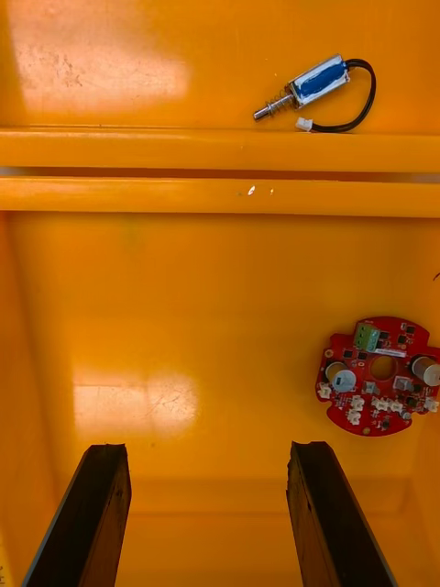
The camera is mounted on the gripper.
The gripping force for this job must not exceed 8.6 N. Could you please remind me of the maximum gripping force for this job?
The maximum gripping force for this job is 8.6 N.

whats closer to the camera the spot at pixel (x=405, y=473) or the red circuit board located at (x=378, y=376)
The red circuit board located at (x=378, y=376)

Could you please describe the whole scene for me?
The view looks down on orange bins with shiny, slightly marked surfaces. A metal cylindrical part with a blue patch and a black cable lies in the upper section, and a red circuit board lies at the right of the lower section. Two dark gripper fingers reach in from the bottom of the view.

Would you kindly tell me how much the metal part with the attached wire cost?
I'm afraid I can't tell what it cost from a photo.

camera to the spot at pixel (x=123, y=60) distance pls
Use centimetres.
19.6 cm

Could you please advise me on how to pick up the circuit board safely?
Grip it gently by its outer edges and avoid pressing on the components mounted on its face.

